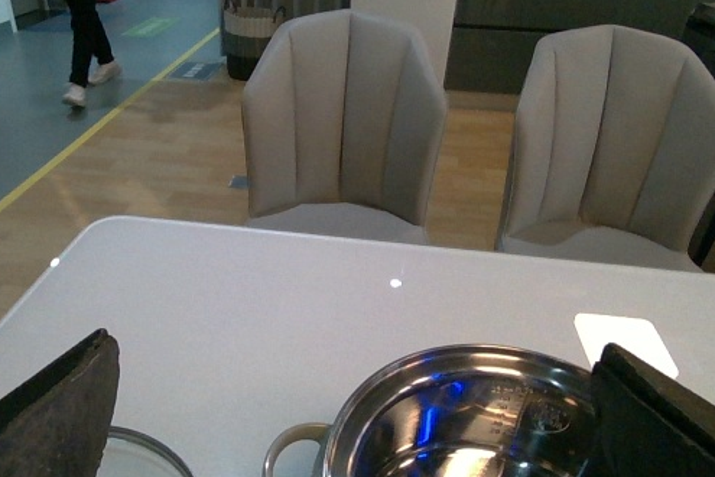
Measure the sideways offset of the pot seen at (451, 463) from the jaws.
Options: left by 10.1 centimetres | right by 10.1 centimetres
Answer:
right by 10.1 centimetres
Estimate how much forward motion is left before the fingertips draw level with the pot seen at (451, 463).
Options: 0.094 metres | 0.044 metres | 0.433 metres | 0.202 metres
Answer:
0.202 metres
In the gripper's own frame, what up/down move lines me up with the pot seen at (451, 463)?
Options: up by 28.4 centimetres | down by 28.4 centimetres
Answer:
down by 28.4 centimetres
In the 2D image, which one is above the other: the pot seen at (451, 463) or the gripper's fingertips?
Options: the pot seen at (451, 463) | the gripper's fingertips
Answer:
the gripper's fingertips
